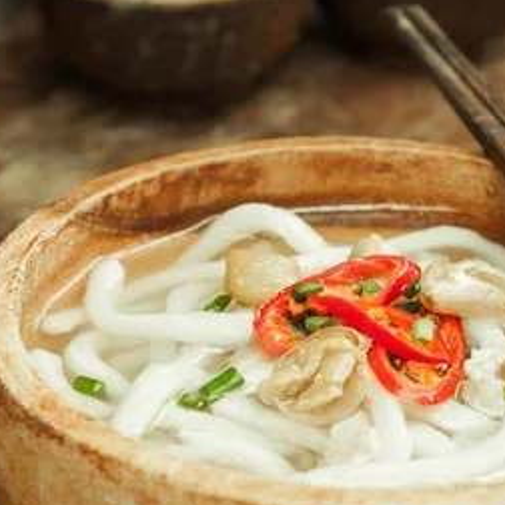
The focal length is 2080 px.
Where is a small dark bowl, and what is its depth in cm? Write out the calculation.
Pixel: (177, 35)
Edge pixels: (51, 45), (303, 27)
Span in pixels = √((303 − 51)² + (45 − 27)²) = 253 px
Physical span ≈ 7.6 cm
Depth = focal length × physical span / span in pixels = 2080 × 7.6 / 253 = 62.5 cm
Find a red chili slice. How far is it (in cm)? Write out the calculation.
Pixel: (333, 289)
Edge pixels: (255, 331), (415, 263)
Span in pixels = √((415 − 255)² + (331 − 263)²) = 174 px
Physical span ≈ 3.3 cm
Depth = focal length × physical span / span in pixels = 2080 × 3.3 / 174 = 39.4 cm
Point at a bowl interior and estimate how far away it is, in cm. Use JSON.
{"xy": [369, 205], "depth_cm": 44.4}
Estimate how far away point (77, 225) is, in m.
0.416
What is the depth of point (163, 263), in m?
0.439
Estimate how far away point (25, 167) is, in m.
0.612
